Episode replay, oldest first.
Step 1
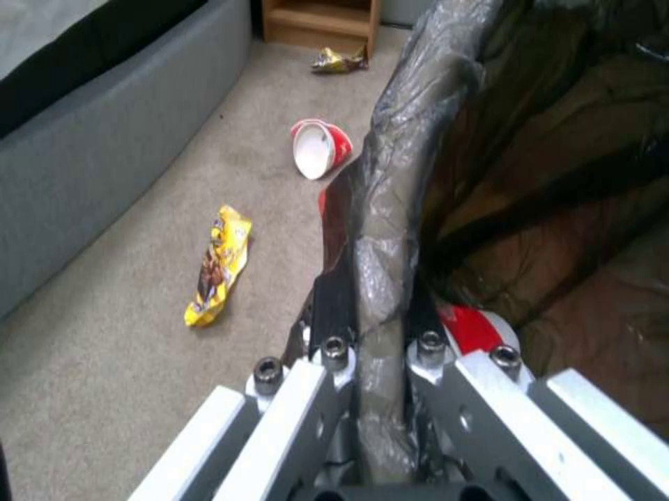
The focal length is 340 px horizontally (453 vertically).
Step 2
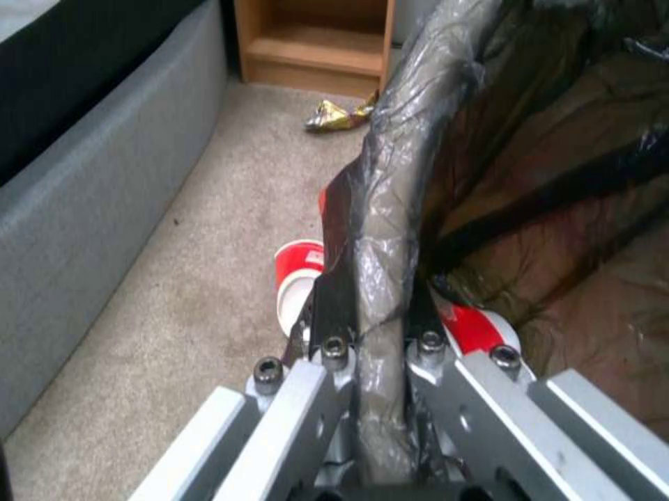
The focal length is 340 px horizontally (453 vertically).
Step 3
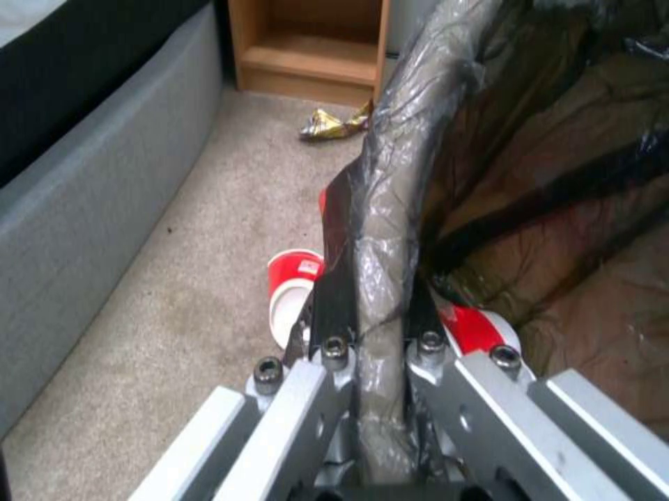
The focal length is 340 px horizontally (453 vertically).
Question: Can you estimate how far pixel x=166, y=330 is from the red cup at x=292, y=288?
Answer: 0.211 m

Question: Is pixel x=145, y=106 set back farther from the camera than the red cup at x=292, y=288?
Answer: yes

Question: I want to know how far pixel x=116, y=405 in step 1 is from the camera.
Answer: 0.468 m

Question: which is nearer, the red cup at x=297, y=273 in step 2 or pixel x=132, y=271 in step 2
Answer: the red cup at x=297, y=273 in step 2

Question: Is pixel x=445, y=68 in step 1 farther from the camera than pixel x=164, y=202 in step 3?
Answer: no

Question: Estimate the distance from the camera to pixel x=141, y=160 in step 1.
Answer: 0.691 m

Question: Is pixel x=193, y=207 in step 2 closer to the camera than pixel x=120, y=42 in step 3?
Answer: no

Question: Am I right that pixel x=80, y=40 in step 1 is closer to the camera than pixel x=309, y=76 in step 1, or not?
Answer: yes

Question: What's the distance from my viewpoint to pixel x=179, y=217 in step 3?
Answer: 0.662 m

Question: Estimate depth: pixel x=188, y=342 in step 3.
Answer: 0.510 m

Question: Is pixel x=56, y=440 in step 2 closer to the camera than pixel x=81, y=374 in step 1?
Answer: yes

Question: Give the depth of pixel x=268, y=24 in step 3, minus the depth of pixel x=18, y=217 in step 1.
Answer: 0.570 m

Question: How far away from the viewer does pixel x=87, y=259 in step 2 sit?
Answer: 0.470 m

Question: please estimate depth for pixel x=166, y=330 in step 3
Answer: 0.521 m

